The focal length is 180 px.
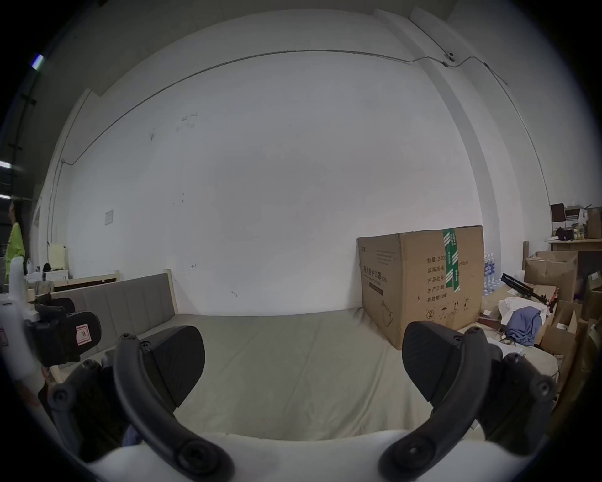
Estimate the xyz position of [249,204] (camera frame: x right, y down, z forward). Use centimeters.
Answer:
(-37.7, -26.8, 125.2)

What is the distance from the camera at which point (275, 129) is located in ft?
4.140

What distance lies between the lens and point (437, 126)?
1194mm

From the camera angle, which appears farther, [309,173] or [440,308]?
[309,173]

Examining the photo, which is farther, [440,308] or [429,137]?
[429,137]

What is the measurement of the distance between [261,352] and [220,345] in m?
0.237

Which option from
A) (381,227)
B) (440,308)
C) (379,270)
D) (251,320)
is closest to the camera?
(440,308)

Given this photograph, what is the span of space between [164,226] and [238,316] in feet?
3.298

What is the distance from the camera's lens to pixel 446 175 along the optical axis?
1.190m

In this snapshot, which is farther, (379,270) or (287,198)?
(287,198)

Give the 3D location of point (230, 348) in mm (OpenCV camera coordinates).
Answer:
(-343, 527, 735)

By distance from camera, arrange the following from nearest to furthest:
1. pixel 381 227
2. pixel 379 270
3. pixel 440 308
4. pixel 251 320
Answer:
1. pixel 440 308
2. pixel 379 270
3. pixel 251 320
4. pixel 381 227

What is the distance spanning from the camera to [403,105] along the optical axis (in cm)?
121.6

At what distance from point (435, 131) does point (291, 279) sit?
1927mm

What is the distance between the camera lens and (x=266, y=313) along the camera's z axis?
1222 mm

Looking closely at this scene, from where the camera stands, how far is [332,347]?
0.716 metres

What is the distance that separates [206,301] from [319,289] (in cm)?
89.3

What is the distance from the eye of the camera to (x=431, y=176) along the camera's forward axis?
3.933 ft

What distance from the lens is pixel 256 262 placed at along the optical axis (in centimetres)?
123.8

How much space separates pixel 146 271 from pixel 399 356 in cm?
199.9

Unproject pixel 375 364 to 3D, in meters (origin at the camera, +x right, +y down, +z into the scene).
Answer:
(0.281, 0.464, 0.534)

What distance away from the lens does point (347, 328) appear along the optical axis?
2.889ft

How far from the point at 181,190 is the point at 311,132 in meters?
1.185
